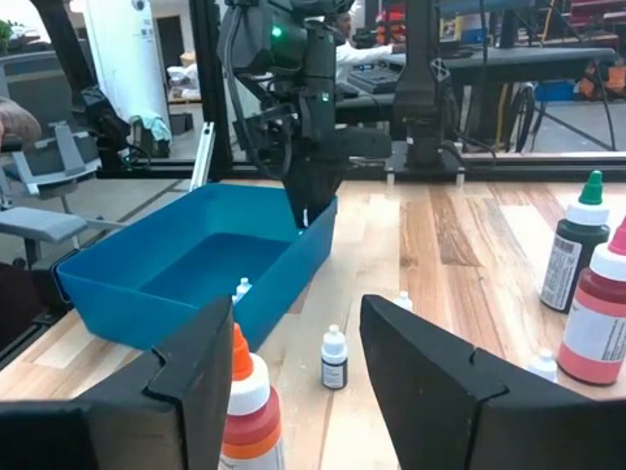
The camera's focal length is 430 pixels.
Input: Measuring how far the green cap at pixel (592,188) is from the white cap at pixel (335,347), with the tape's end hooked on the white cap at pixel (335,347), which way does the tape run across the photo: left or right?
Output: Right
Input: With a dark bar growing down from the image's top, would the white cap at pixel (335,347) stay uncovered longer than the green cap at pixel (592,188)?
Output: Yes
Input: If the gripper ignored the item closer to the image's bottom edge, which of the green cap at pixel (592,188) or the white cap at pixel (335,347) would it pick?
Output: The green cap
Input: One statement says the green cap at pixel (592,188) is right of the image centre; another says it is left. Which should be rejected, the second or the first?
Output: The second
